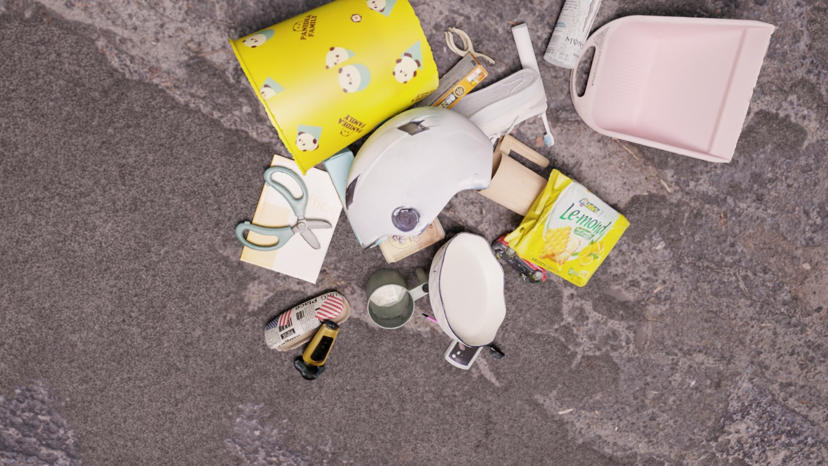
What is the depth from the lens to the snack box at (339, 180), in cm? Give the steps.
Edge pixels: (336, 153), (373, 246)
True size parallel to the image plane: about 17.4 cm
Size in the image = sqrt((373 - 336)^2 + (246 - 153)^2) = 100 px
Focal length: about 590 px
Distance from the camera = focal length * true size / size in the image = 590 * 17.4 / 100 = 102.7 cm
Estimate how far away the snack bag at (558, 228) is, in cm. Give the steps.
Edge pixels: (587, 188), (533, 264)
True size parallel to the image plane: about 16.8 cm
Size in the image = sqrt((587 - 533)^2 + (264 - 188)^2) = 93 px
Distance from the camera = focal length * true size / size in the image = 590 * 16.8 / 93 = 106.6 cm
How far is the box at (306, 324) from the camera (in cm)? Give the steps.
Edge pixels: (265, 343), (346, 299)
True size parallel to the image plane: about 16.8 cm
Size in the image = sqrt((346 - 265)^2 + (343 - 299)^2) = 92 px
Distance from the camera = focal length * true size / size in the image = 590 * 16.8 / 92 = 107.7 cm
